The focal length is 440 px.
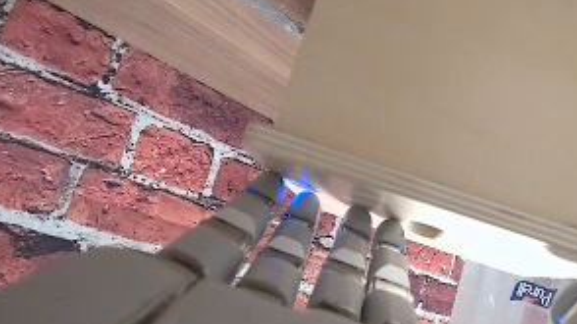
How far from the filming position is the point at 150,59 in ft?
1.76

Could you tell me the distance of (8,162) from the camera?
1.610 feet

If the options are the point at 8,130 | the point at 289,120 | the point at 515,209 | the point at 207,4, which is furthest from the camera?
the point at 8,130

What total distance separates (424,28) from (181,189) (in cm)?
44.3

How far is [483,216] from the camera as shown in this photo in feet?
0.45

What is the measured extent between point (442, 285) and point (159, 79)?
0.57 metres

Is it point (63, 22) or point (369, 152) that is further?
point (63, 22)

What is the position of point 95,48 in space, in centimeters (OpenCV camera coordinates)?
(-18.4, -10.2, 51.4)

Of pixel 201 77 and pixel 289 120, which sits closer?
pixel 289 120

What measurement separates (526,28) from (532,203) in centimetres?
6.1

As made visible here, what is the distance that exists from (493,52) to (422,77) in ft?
0.09

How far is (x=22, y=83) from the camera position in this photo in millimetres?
489

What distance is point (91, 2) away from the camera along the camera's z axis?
0.45m

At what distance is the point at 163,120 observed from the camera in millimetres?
547

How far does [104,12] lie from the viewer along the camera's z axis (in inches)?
18.05

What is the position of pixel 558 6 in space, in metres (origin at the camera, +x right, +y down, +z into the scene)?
(0.100, -0.054, 0.150)

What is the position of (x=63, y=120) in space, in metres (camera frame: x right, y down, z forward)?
(-0.211, -0.034, 0.506)

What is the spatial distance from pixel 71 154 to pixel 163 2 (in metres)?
0.21

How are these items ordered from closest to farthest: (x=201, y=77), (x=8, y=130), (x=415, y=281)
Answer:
1. (x=8, y=130)
2. (x=201, y=77)
3. (x=415, y=281)

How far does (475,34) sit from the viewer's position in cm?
15.5

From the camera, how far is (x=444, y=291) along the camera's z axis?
2.572 feet

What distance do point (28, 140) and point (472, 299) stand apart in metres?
0.44

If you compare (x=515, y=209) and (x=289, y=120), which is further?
(x=289, y=120)
